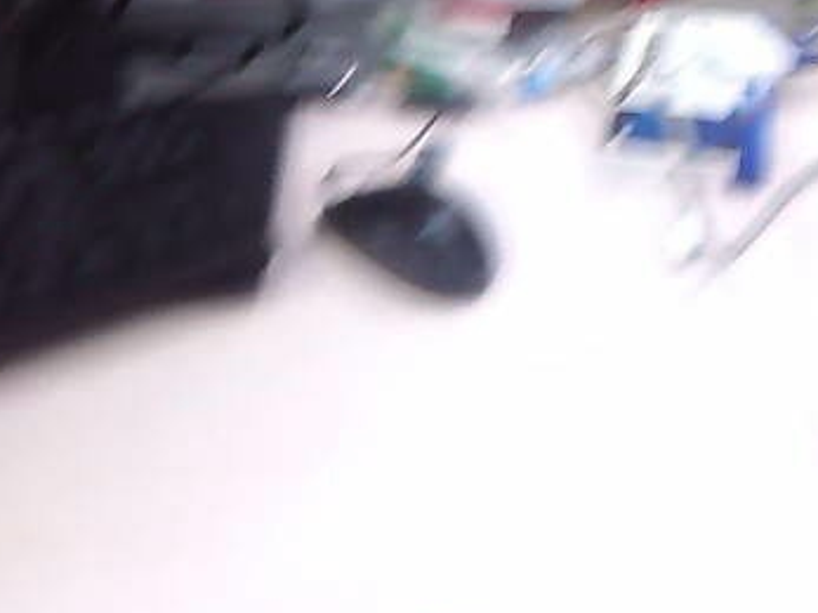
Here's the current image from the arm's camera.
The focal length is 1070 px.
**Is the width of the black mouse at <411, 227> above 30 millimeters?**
yep

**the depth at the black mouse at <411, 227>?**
approximately 54.2 centimeters

